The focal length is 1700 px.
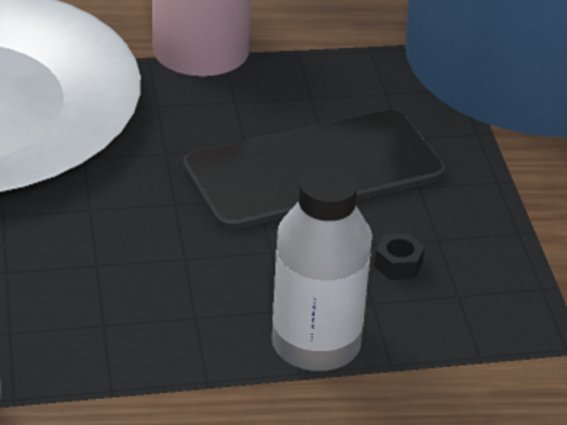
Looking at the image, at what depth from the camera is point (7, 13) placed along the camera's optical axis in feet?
3.86

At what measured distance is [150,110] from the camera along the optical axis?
1.12 meters

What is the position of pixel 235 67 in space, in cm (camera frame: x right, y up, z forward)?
(-3.3, 9.9, 115.9)

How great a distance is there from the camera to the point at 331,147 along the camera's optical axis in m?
1.08

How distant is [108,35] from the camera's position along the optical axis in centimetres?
115.3

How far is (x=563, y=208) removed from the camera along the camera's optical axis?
1.06 metres

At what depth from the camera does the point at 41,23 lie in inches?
46.02

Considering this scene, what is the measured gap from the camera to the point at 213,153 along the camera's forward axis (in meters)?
1.07

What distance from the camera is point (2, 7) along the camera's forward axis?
1.18 metres

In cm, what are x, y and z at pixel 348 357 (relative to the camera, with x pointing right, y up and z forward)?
(3.6, -8.0, 94.0)

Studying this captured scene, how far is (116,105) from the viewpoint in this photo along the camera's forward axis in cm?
109.5

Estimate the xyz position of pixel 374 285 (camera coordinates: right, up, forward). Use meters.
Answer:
(0.053, -0.042, 0.994)
